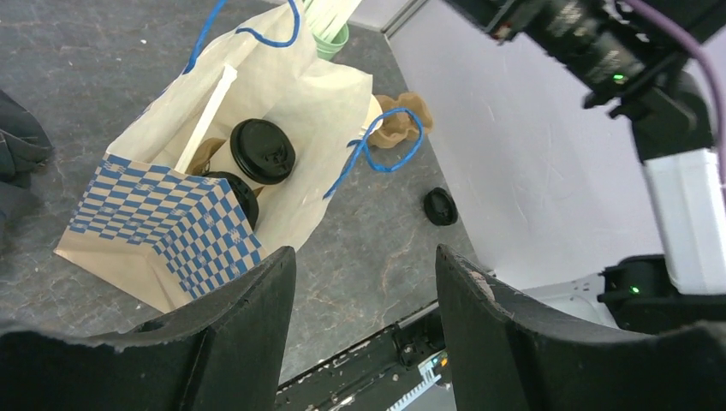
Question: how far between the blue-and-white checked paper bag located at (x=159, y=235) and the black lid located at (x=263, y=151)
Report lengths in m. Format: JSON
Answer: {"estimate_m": 0.160}

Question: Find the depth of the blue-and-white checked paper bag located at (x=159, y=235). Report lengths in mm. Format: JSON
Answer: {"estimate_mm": 355}

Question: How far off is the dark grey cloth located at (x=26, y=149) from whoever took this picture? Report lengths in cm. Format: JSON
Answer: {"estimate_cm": 35.7}

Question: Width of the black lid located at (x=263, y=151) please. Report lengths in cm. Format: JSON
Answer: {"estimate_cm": 8.6}

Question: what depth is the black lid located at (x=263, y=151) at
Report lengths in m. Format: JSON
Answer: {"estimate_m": 0.461}

